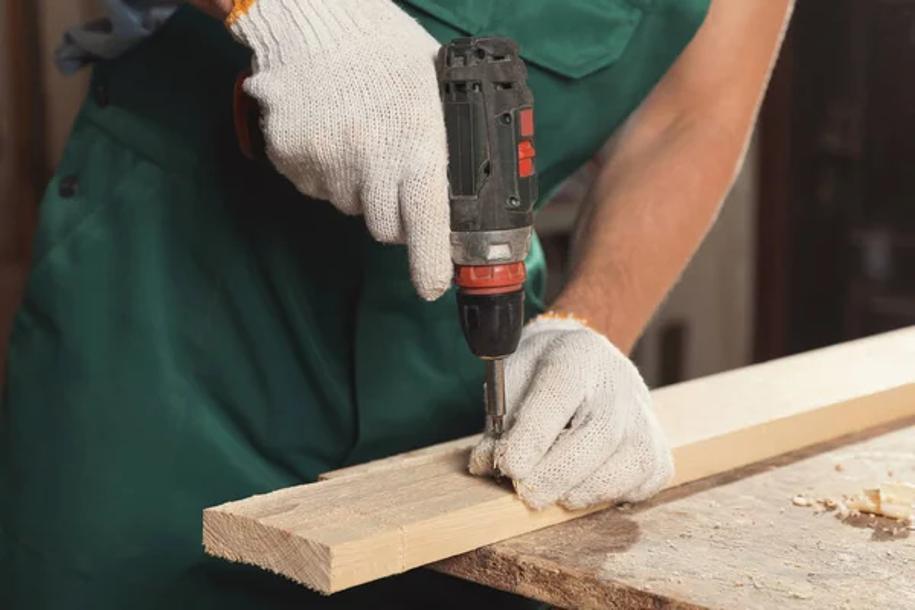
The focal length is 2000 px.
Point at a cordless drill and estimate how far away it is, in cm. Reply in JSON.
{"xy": [490, 199], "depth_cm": 104.1}
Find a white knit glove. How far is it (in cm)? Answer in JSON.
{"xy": [593, 415], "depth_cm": 108.0}
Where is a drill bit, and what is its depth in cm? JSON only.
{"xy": [496, 395], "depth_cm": 108.8}
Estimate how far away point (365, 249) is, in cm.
126.3
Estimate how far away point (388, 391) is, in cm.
127.4
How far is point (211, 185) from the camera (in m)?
1.25
